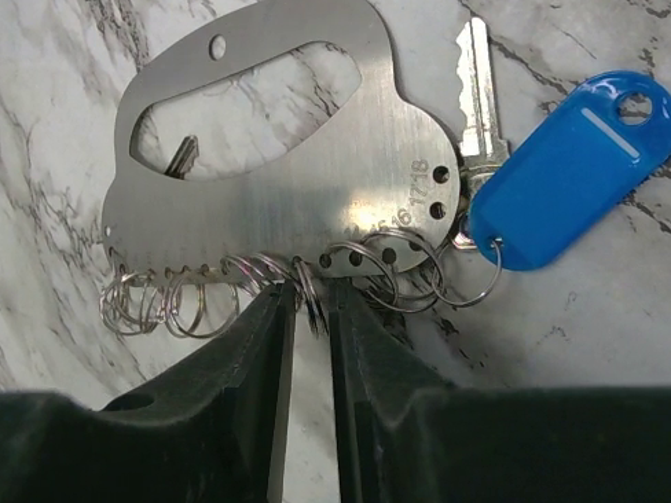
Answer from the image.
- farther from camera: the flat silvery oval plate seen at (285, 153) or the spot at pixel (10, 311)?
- the spot at pixel (10, 311)
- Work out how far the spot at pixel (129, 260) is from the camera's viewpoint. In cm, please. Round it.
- 21 cm
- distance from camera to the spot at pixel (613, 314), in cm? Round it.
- 11 cm
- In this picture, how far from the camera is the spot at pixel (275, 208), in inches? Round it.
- 6 in
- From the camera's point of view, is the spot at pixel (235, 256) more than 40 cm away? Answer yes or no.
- no
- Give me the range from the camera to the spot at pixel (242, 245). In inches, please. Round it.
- 7 in
